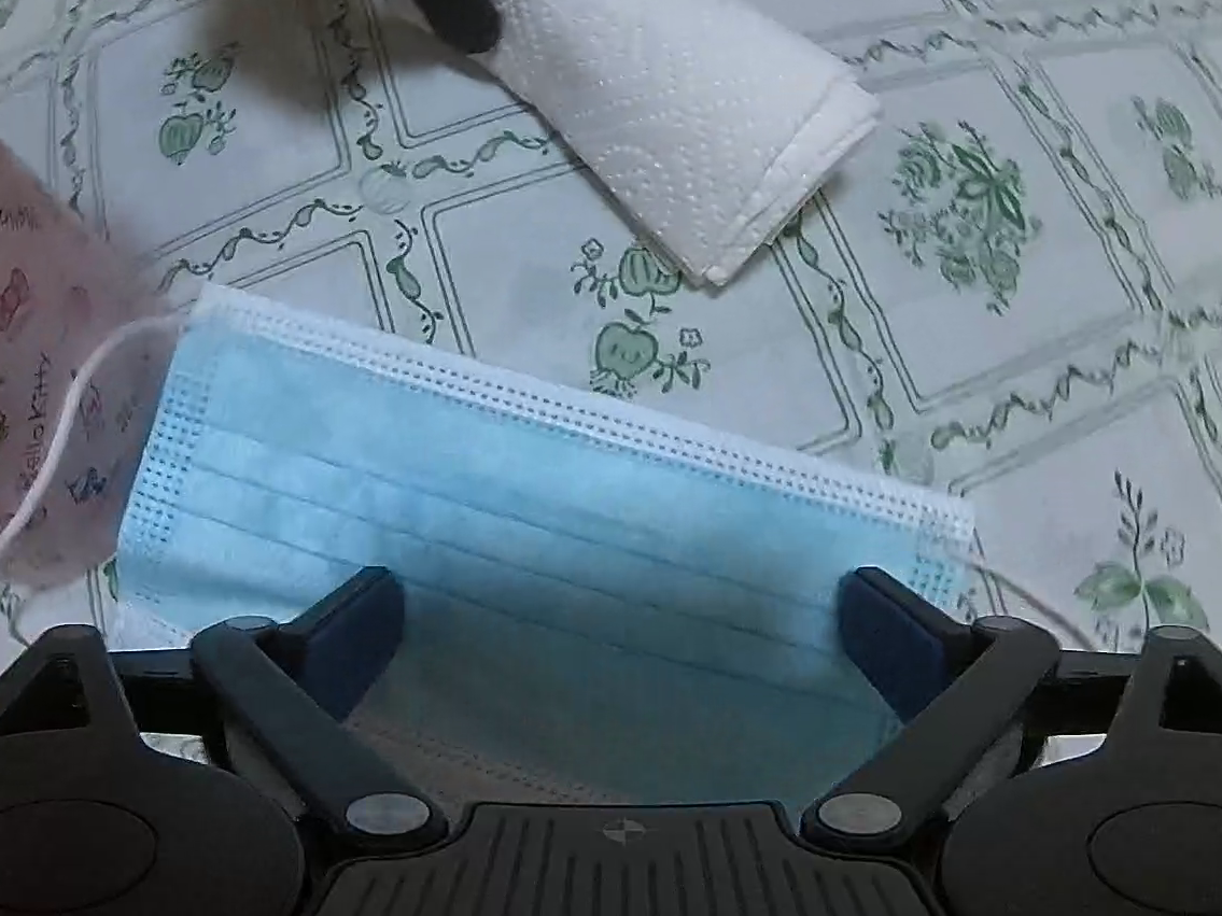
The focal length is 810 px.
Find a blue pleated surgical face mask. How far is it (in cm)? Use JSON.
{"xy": [621, 579], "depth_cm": 14.3}
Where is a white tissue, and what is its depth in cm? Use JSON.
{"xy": [711, 118], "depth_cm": 15.1}
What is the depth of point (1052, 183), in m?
0.175
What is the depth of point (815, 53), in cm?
15.2
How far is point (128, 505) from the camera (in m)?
0.142
